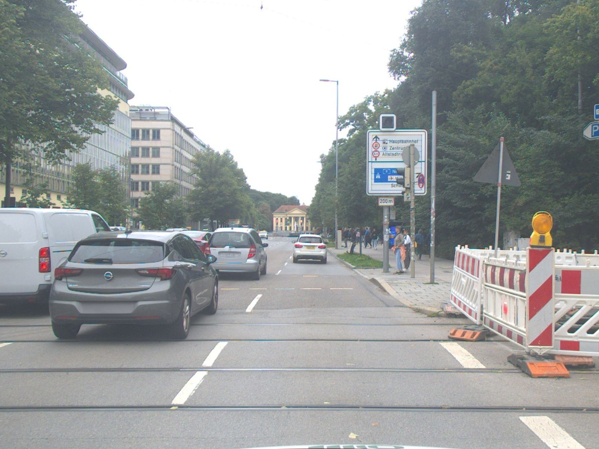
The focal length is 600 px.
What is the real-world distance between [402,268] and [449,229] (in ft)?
37.6

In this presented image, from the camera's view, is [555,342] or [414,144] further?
[414,144]

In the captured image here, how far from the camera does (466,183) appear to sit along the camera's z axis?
1042 inches

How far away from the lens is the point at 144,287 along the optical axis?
748 cm

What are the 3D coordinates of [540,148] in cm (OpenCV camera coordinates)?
(1007, -302, 2482)

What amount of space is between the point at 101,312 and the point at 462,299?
18.9 feet

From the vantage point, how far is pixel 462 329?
27.7 feet

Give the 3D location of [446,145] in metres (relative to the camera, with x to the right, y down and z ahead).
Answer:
(7.46, -3.84, 30.39)

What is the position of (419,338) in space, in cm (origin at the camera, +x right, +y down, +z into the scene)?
(169, 153, 849)

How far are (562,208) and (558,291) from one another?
1956 centimetres

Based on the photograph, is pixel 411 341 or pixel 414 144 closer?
pixel 411 341

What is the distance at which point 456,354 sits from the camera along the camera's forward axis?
7.19 metres

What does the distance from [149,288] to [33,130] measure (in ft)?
75.5

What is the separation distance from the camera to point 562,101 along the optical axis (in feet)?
95.1

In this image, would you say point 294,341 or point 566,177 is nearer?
point 294,341

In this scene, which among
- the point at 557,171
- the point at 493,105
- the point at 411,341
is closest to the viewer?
the point at 411,341

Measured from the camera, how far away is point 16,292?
389 inches

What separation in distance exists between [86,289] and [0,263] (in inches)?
127

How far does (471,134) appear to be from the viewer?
28.0 m

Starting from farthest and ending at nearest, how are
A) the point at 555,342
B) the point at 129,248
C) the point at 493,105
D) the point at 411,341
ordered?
1. the point at 493,105
2. the point at 411,341
3. the point at 129,248
4. the point at 555,342

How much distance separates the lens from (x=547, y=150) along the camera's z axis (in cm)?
2543

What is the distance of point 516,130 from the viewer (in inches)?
1080

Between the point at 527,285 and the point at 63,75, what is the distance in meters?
26.6
